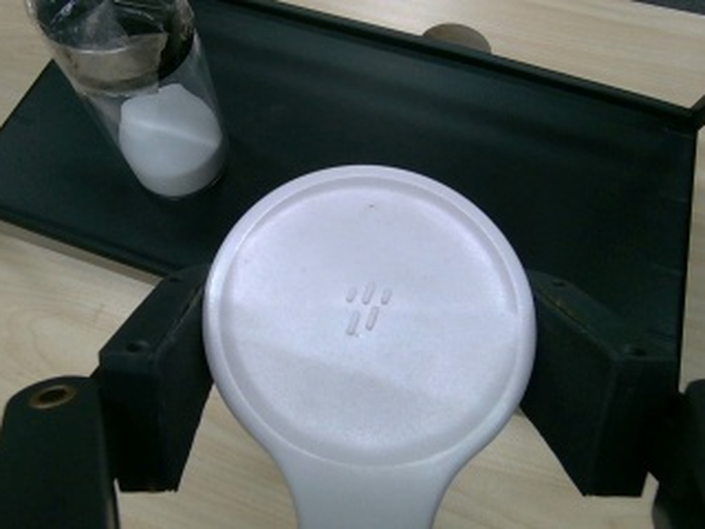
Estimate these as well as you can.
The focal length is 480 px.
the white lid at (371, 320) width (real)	5.3 cm
